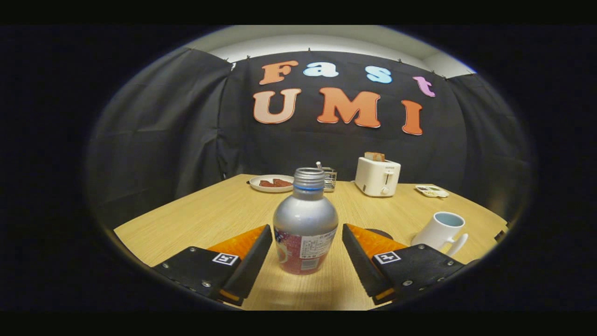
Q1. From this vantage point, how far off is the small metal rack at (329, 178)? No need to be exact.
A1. About 623 mm

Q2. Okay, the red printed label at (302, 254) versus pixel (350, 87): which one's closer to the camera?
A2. The red printed label at (302, 254)

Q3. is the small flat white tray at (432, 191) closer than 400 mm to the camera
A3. Nope

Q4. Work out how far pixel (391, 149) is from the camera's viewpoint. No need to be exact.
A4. About 758 mm

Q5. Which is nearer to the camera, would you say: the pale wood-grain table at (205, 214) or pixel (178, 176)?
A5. The pale wood-grain table at (205, 214)

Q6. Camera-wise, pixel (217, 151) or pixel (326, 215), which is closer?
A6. Pixel (326, 215)

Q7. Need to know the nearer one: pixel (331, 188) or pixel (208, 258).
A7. Pixel (208, 258)

